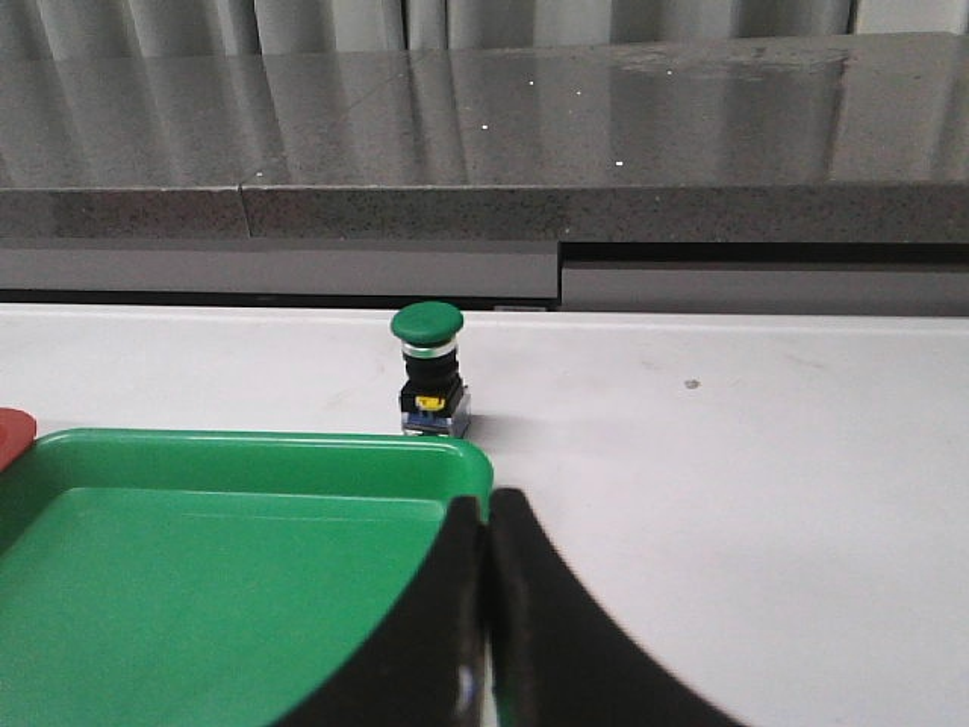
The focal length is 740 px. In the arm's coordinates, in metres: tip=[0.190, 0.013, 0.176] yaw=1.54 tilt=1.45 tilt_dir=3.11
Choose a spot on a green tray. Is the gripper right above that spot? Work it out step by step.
Green tray: pixel (193, 576)
Where the gripper would land: below the picture
Error right in the picture: about -0.141 m
Error up in the picture: about 0.164 m
Picture right, in the arm's axes = (cos(yaw), sin(yaw)) = (cos(1.54), sin(1.54)) = (0.031, 1.000)
Picture up, in the arm's axes = (-sin(yaw), cos(yaw)) = (-1.000, 0.031)
Move = error right * picture right + error up * picture up = -0.141 * (0.031, 1.000) + 0.164 * (-1.000, 0.031) = (-0.168, -0.136) m
Goal = tip + move = (0.190, 0.013) + (-0.168, -0.136) = (0.022, -0.123) m
Distance to move = sqrt((-0.168)^2 + (-0.136)^2) = 0.216 m
Lined up (within 0.02 m)? 0.216 >= 0.02, so no
